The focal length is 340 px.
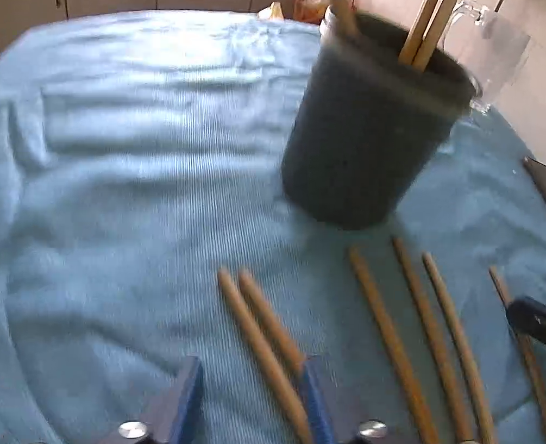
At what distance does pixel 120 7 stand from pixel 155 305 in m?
1.39

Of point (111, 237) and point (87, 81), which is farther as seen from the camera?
point (87, 81)

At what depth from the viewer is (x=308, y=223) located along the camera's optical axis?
7.26 inches

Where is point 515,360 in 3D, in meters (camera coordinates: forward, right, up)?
(0.159, 0.159, -0.079)

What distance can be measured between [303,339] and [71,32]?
1.429 feet

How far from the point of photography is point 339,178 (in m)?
0.16

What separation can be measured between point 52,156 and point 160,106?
0.09 meters

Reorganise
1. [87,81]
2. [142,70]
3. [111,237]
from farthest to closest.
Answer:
[142,70], [87,81], [111,237]

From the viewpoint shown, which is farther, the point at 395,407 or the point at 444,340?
the point at 444,340

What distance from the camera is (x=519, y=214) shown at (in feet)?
0.86

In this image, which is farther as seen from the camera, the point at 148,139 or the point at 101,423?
the point at 148,139

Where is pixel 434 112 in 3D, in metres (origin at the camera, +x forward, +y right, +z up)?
(0.124, 0.067, 0.048)

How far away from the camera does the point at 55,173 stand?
17.0 centimetres

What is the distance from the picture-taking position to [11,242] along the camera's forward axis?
0.14m

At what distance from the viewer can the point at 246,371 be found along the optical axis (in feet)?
0.41

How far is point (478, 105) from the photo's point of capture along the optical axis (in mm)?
404

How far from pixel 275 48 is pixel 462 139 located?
22.3 centimetres

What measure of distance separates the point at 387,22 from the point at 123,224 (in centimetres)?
18.2

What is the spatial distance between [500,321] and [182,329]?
195 mm

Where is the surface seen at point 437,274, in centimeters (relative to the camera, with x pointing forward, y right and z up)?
(18.1, 9.8, -2.8)

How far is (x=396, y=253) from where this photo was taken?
0.19 meters

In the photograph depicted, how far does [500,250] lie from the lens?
218 millimetres

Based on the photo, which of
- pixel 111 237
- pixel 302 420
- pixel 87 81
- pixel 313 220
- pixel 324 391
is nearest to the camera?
pixel 324 391
